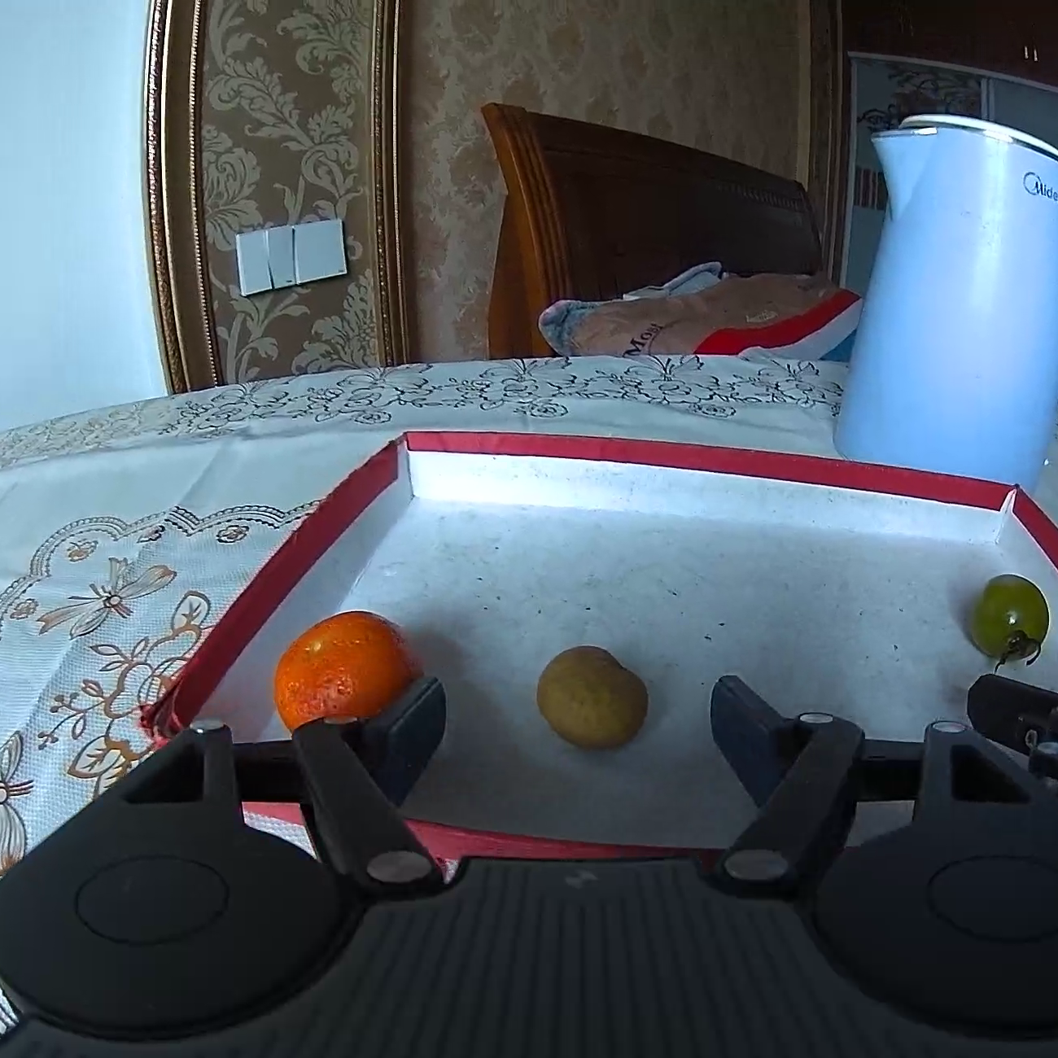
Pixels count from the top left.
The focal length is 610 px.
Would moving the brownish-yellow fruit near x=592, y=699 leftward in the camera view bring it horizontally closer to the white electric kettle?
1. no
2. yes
1

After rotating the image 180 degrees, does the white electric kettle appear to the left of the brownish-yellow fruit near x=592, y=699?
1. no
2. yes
2

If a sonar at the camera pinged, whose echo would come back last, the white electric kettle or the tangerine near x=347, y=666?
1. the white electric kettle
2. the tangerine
1

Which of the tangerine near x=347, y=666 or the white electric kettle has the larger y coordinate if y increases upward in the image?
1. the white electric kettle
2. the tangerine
1

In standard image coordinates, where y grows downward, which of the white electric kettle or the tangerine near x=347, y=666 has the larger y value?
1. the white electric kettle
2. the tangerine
2

